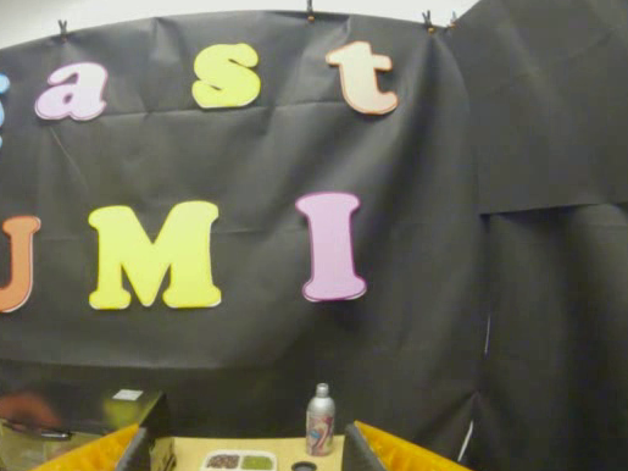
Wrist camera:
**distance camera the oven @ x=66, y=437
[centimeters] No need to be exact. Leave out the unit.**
46

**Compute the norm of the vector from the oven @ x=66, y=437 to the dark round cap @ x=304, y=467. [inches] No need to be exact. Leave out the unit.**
19

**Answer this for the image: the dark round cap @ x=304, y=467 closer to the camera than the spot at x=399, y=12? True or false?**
true

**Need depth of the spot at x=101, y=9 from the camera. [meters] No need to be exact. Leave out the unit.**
0.97

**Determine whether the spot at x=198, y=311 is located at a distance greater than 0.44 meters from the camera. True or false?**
true

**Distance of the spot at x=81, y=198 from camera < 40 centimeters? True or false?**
false

